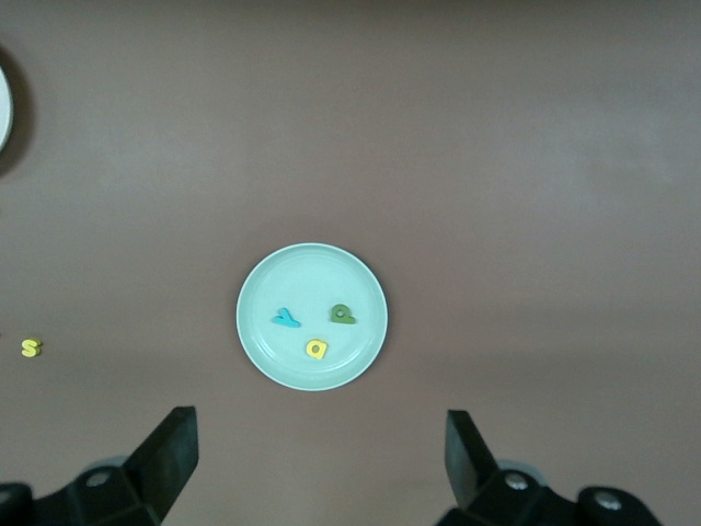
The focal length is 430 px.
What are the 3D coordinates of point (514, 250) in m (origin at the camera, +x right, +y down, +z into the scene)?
(0.217, -0.019, 0.570)

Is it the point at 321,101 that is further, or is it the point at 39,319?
the point at 39,319

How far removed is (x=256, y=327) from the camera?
0.573 m

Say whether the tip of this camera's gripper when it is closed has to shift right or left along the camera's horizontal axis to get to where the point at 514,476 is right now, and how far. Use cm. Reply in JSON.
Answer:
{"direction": "right", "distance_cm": 5.1}

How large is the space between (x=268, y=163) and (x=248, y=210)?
6.8cm

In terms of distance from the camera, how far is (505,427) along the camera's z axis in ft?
1.970

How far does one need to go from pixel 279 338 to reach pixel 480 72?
0.437 m

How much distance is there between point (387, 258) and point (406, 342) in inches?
4.74

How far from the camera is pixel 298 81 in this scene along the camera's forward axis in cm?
54.3

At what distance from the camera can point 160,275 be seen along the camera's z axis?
575mm

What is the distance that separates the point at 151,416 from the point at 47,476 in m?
0.181

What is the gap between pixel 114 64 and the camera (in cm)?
54.0

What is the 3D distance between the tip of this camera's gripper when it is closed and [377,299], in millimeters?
400

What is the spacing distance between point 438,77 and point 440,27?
0.199 feet

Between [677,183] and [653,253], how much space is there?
0.318 ft

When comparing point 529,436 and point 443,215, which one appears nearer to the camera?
point 443,215

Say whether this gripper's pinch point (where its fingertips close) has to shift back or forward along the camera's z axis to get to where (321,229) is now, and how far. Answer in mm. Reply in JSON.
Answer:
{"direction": "forward", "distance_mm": 403}

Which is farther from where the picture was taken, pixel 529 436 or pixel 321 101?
pixel 529 436

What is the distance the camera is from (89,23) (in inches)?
21.02

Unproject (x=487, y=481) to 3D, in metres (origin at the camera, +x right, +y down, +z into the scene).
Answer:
(0.035, 0.056, 0.108)

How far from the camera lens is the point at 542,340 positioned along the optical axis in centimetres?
58.5

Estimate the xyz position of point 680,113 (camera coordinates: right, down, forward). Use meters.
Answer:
(0.428, -0.198, 0.548)

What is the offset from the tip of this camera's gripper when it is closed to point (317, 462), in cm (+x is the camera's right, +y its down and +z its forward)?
(-4.1, 22.6, 44.4)

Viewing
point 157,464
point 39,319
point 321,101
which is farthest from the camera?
point 39,319

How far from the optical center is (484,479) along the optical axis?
111 mm

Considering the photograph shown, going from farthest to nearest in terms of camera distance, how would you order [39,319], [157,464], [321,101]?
[39,319]
[321,101]
[157,464]

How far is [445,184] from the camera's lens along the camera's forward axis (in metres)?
0.560
